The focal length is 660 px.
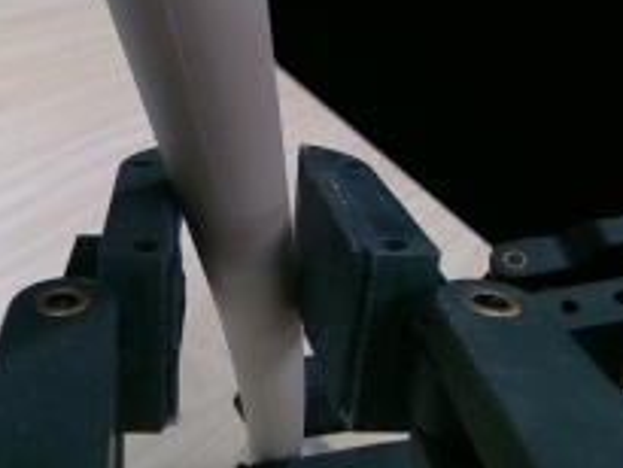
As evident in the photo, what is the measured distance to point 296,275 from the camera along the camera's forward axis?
0.341 feet

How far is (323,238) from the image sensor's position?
94mm

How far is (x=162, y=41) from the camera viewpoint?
0.07 m

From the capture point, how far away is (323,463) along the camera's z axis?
0.442 feet

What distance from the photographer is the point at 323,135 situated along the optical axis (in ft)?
1.47

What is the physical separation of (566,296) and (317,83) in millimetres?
1290

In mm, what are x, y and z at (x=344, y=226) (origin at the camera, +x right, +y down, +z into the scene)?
(4, -1, 88)

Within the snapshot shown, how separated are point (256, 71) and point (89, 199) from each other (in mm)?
255

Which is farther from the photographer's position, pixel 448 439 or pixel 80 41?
pixel 80 41

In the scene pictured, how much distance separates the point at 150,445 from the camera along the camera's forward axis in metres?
0.25

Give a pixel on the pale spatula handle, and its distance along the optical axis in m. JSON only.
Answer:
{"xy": [189, 34], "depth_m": 0.069}

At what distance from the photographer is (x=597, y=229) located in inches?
6.29

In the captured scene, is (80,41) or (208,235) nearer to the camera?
(208,235)

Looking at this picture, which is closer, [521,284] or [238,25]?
[238,25]

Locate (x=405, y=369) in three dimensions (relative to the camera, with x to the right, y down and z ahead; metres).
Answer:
(0.011, 0.017, 0.086)

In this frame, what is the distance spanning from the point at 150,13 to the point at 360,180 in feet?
0.14

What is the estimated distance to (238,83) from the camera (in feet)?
0.25
